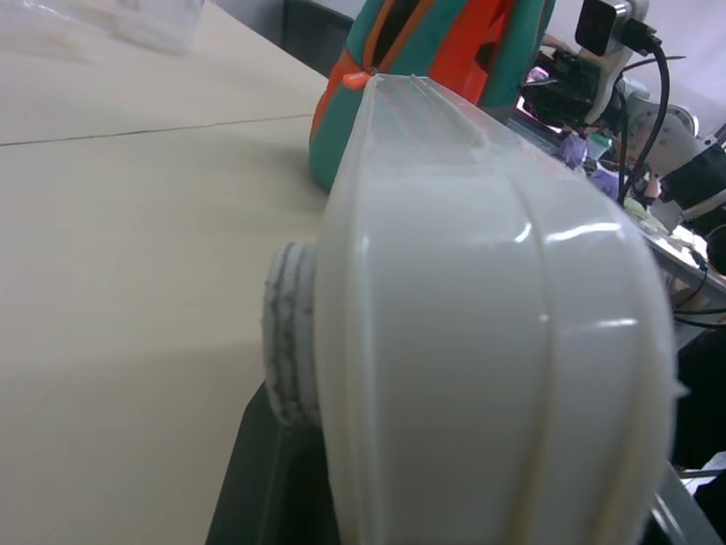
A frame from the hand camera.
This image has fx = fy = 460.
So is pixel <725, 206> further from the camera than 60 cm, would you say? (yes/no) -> no
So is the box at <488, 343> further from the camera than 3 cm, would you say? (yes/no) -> yes
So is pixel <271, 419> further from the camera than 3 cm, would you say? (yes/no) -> yes
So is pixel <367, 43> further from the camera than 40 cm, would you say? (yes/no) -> no
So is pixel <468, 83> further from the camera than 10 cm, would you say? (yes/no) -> yes
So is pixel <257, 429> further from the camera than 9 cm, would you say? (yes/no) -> no
